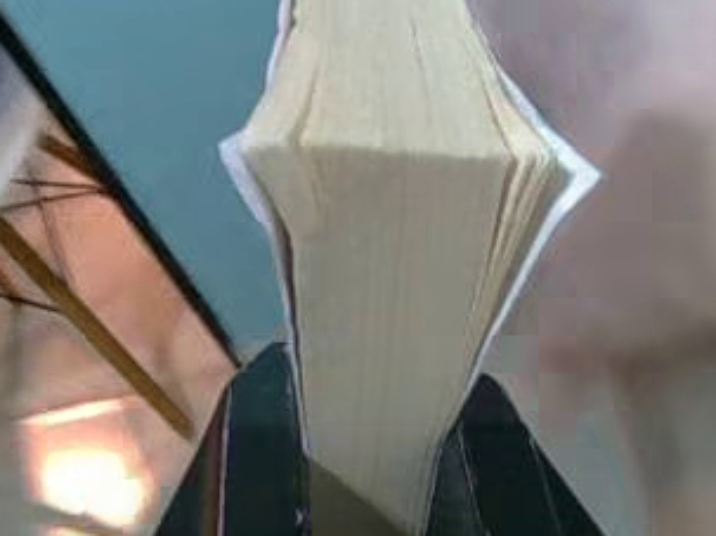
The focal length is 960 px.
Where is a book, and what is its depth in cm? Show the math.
Pixel: (407, 182)
Edge pixels: (271, 71), (570, 150)
Size in pixels = √((570 − 271)² + (150 − 71)²) = 309 px
Actual size ≈ 2.4 cm
Depth = focal length × actual size / size in pixels = 960 × 2.4 / 309 = 7.5 cm
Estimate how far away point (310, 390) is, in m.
0.078
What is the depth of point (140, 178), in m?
0.974
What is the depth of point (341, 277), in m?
0.074
